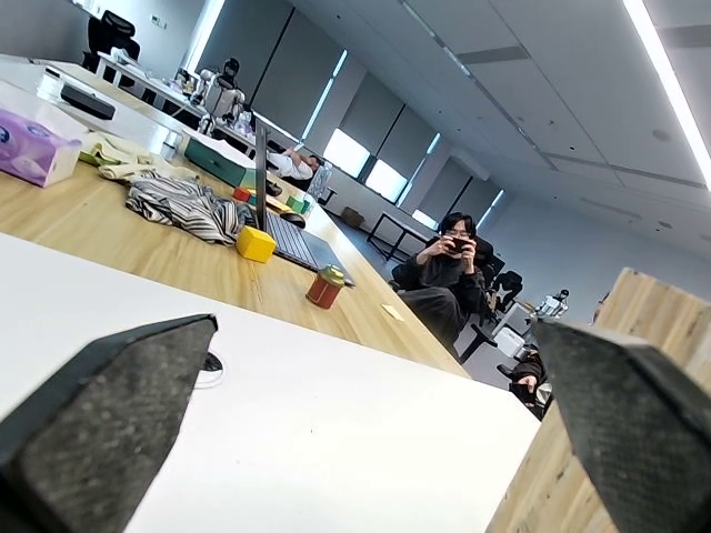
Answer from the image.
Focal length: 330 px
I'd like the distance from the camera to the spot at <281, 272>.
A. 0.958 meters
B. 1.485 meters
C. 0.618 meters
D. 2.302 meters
C. 0.618 meters
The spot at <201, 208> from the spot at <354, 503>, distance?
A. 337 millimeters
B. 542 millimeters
B. 542 millimeters
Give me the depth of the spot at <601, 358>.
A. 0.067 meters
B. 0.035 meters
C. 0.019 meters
A. 0.067 meters
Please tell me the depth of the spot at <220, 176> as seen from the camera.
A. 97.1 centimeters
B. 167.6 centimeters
A. 97.1 centimeters
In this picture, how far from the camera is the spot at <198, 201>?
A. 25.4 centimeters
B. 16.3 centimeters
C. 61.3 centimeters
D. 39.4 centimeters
C. 61.3 centimeters
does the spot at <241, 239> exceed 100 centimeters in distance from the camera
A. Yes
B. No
B. No
